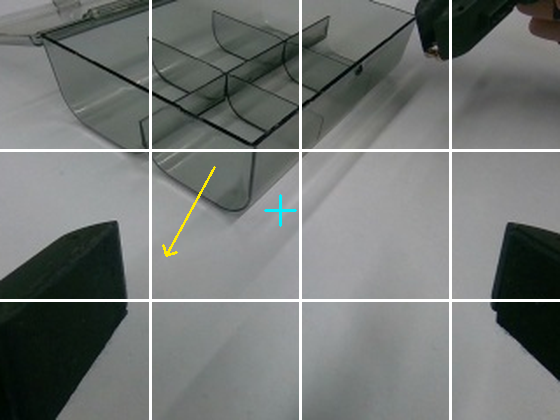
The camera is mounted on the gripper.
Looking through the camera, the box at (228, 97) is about 21.1 centimetres away.
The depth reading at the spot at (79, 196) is 17.1 centimetres.
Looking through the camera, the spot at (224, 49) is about 27.4 centimetres away.
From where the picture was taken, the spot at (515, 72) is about 31.4 centimetres away.
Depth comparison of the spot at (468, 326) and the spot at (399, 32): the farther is the spot at (399, 32).
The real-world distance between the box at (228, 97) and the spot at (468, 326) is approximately 16.2 centimetres.
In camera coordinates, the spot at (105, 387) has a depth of 12.1 centimetres.
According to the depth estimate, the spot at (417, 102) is 26.3 centimetres from the camera.
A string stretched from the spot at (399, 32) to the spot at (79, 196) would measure 19.9 centimetres.
